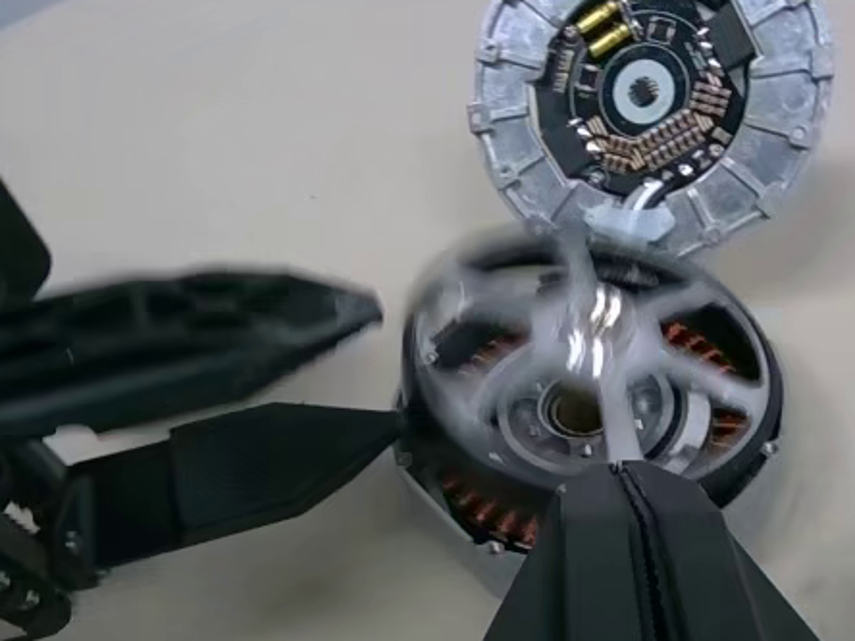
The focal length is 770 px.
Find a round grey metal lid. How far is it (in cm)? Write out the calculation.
Pixel: (647, 106)
Edge pixels: (474, 99), (829, 99)
Size in pixels = 829 − 474 = 355 px
Physical size ≈ 8.9 cm
Distance from the camera = focal length × physical size ÷ size in pixels = 770 × 8.9 ÷ 355 = 19.3 cm
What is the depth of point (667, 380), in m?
0.154
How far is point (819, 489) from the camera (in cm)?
18.3
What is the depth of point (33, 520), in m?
0.143
